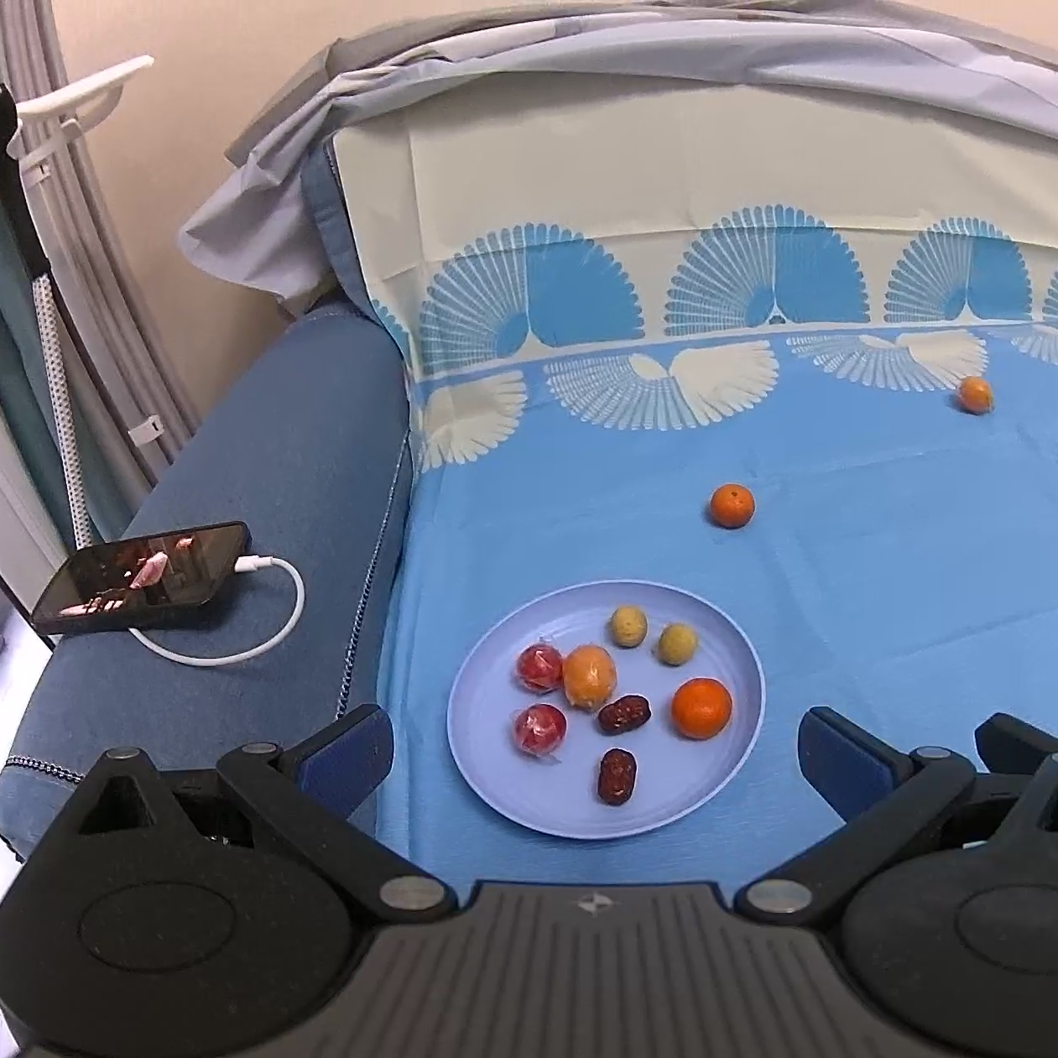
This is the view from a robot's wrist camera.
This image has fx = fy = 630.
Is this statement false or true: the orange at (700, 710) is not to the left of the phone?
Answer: true
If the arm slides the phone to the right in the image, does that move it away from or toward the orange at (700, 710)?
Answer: toward
